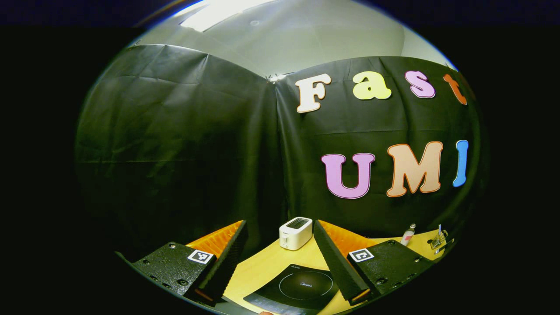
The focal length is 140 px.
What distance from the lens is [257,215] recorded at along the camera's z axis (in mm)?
711

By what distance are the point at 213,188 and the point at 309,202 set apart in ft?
2.063

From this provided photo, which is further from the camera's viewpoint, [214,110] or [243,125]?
[243,125]

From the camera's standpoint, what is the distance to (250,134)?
2.435ft

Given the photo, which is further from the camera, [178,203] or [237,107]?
[237,107]

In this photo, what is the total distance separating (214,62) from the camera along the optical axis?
50.5 cm

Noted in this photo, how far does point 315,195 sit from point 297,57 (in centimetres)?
190.0

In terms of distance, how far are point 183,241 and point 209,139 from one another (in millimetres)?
502

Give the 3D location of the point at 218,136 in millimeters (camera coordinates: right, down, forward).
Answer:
(-271, -112, 562)

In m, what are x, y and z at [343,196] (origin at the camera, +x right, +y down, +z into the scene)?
(0.370, 0.247, 0.735)

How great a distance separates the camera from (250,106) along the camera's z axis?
0.752m

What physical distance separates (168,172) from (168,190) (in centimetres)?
7.1

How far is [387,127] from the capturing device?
55.5 centimetres

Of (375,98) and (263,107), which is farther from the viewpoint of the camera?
(263,107)

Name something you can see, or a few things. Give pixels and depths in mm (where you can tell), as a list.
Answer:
- cooktop [302,286]
- white toaster [296,232]: 587 mm

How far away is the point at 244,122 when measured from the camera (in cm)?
70.9

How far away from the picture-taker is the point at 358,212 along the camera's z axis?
0.667 metres

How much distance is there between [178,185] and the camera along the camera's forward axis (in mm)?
401
